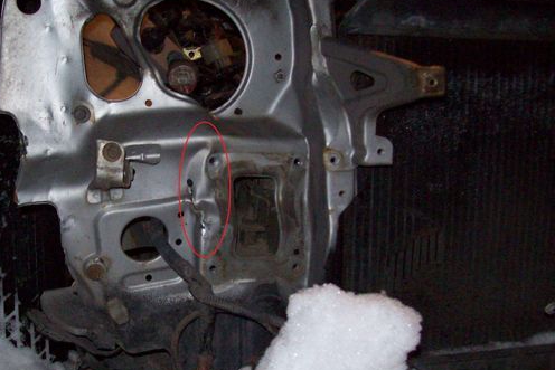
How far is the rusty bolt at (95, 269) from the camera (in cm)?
89.0
